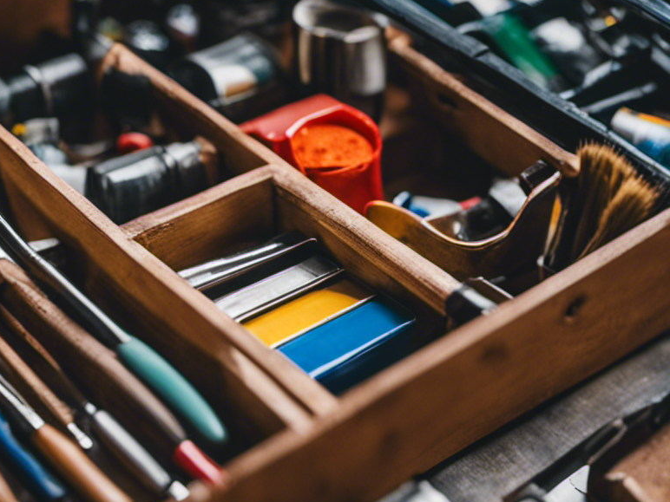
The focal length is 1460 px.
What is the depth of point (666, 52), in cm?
65.7
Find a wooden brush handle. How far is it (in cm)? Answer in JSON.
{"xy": [88, 361], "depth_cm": 51.4}
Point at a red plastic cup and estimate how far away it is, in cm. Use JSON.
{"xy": [305, 159], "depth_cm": 61.6}
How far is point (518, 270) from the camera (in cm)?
60.0
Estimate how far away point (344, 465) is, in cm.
47.3
